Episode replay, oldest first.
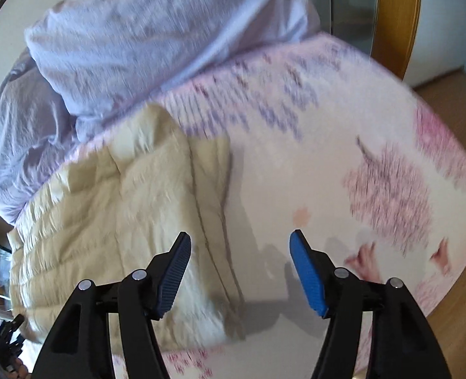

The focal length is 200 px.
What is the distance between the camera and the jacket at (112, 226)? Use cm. About 20.1 centimetres
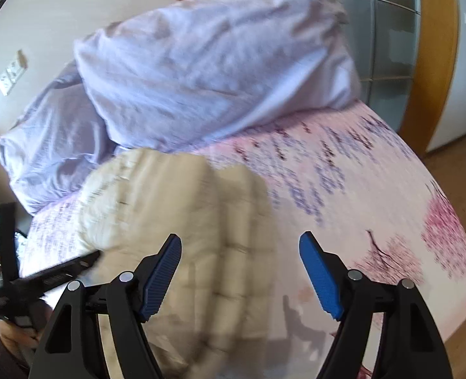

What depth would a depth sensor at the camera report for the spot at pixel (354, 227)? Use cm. About 24.0 centimetres
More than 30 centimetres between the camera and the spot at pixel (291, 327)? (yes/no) No
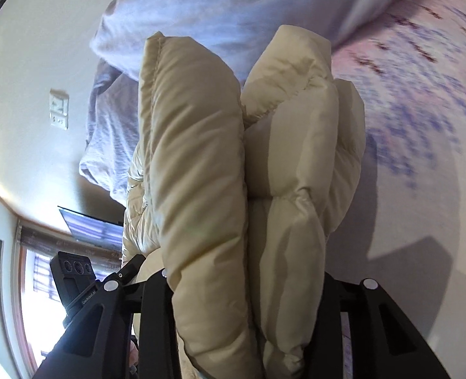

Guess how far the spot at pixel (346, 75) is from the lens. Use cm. About 18.0 centimetres
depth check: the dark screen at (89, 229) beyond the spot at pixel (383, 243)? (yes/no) Yes
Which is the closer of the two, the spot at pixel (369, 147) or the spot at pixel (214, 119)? The spot at pixel (214, 119)
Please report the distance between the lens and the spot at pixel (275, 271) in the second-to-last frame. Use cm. About 23.6 centimetres
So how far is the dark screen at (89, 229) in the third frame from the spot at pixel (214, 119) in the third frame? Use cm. About 319.9 centimetres
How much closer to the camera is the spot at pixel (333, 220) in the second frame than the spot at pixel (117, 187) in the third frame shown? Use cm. 34.8 centimetres
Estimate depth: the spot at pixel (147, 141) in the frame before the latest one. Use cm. About 38.4 centimetres
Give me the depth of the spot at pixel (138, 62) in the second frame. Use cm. About 28.3 centimetres
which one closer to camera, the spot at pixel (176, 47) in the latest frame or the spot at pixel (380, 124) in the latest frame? The spot at pixel (176, 47) in the latest frame
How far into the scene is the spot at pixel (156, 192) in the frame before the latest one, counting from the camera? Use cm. About 19.8 centimetres
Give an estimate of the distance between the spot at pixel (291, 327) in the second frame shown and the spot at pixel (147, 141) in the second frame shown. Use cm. About 41.1 centimetres
